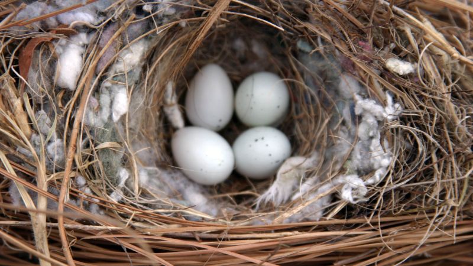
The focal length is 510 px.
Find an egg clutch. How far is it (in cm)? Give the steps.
Location: (214, 117)
Edges: (184, 171), (282, 80)
Span in the image = √((282 - 184)² + (171 - 80)²) = 134 px
Actual span ≈ 3.7 cm
Depth = focal length · actual span / span in the image = 510 · 3.7 / 134 = 14.1 cm
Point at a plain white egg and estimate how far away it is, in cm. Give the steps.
Location: (210, 98)
Edges: (208, 128), (212, 64)
Span in the image = √((212 - 208)² + (128 - 64)²) = 64 px
Actual span ≈ 1.8 cm
Depth = focal length · actual span / span in the image = 510 · 1.8 / 64 = 14.3 cm
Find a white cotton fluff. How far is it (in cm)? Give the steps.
Location: (287, 179)
Edges: (257, 208), (315, 152)
Span in the image = √((315 - 257)² + (208 - 152)²) = 81 px
Actual span ≈ 2.2 cm
Depth = focal length · actual span / span in the image = 510 · 2.2 / 81 = 13.9 cm
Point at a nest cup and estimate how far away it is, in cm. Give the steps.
Location: (238, 63)
Edges: (132, 100), (336, 84)
Span in the image = √((336 - 132)² + (100 - 84)²) = 205 px
Actual span ≈ 5.7 cm
Depth = focal length · actual span / span in the image = 510 · 5.7 / 205 = 14.2 cm
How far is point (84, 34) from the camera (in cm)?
12.2
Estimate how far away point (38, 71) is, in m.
0.120
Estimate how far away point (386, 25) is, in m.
0.124
